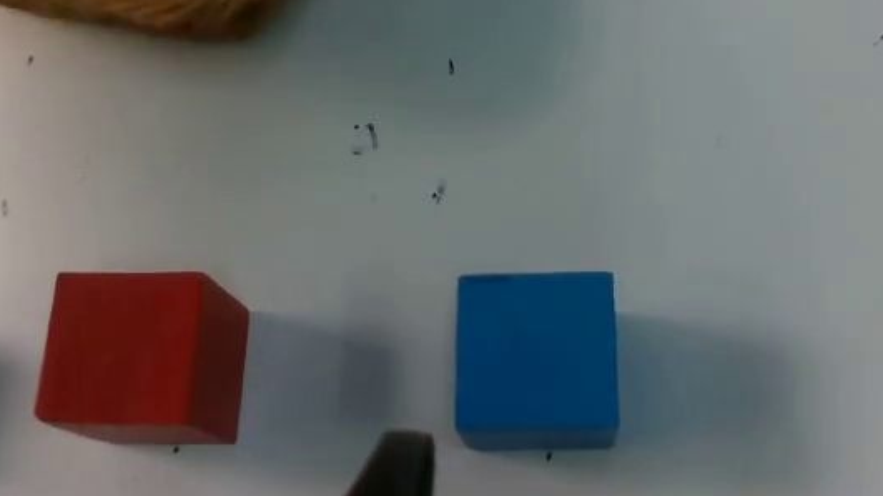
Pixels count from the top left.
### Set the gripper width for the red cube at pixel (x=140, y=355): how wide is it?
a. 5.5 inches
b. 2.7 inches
b. 2.7 inches

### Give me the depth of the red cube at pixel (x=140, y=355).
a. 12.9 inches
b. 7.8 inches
a. 12.9 inches

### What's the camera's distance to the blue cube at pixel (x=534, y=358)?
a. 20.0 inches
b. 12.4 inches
b. 12.4 inches

